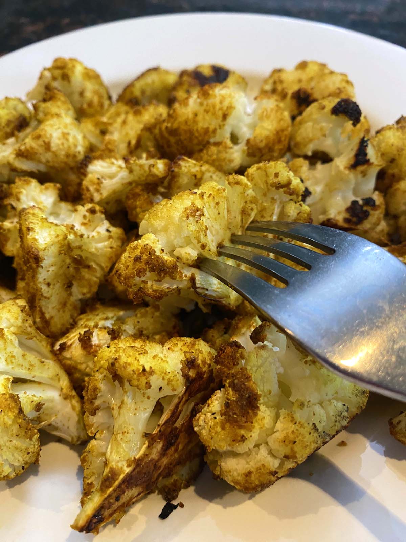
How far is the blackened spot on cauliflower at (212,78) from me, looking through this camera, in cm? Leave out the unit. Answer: 21.8
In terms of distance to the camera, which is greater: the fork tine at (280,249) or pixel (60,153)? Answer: pixel (60,153)
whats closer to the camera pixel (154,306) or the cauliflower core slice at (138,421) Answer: cauliflower core slice at (138,421)
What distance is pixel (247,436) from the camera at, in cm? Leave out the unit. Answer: 13.9
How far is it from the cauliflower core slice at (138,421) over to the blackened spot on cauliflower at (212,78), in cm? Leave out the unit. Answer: 13.0
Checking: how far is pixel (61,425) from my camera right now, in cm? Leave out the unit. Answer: 15.6
